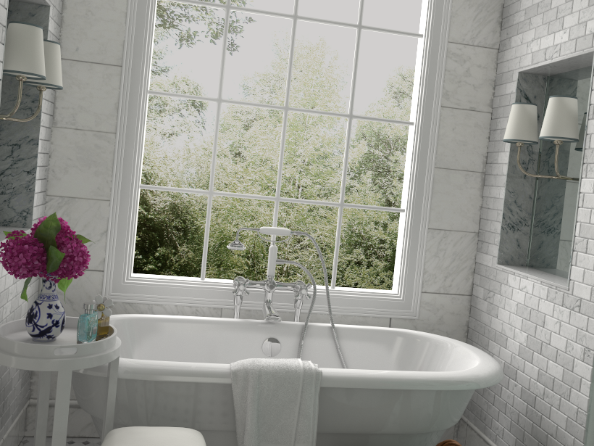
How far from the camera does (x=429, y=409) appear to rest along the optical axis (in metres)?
2.83

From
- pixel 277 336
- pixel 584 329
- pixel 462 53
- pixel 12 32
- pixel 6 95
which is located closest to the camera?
pixel 12 32

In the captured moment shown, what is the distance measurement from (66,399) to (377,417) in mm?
1287

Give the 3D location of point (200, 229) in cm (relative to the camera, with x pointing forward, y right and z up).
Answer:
(868, -130, -9)

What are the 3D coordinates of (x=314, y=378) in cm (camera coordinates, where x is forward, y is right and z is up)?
(261, 7, -63)

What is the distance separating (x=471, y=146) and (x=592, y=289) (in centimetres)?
131

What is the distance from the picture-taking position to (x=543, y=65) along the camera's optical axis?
10.8ft

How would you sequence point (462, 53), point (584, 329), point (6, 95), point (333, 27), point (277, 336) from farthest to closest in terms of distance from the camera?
1. point (333, 27)
2. point (462, 53)
3. point (277, 336)
4. point (6, 95)
5. point (584, 329)

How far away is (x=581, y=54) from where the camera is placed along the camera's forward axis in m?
2.96

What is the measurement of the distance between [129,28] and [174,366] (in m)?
1.88

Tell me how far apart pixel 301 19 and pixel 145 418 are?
7.46 ft

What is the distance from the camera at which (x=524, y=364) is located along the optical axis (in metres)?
3.27

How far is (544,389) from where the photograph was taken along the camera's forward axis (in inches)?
121

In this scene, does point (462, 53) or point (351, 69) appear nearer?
point (462, 53)

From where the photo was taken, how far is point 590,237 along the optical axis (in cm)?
280

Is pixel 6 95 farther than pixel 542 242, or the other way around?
pixel 542 242

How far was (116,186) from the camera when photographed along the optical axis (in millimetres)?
3506

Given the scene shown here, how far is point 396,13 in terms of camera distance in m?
8.85

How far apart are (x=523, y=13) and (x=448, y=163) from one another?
0.94 meters

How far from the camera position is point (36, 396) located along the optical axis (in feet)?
11.6

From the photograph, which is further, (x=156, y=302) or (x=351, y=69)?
(x=351, y=69)

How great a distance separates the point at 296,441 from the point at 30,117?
1860 mm

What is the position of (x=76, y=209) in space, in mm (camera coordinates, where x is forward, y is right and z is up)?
(3491, -1188, 72)
